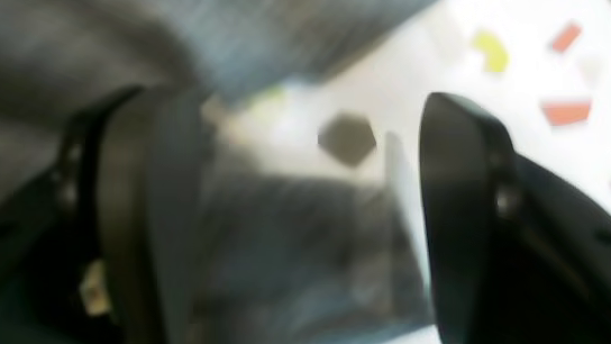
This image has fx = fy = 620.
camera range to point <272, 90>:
14.5 cm
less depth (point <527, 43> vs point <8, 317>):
point <8, 317>
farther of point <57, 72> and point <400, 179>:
point <400, 179>
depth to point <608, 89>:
16.1 cm
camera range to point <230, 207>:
15.2 cm
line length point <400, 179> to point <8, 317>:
10.5 cm
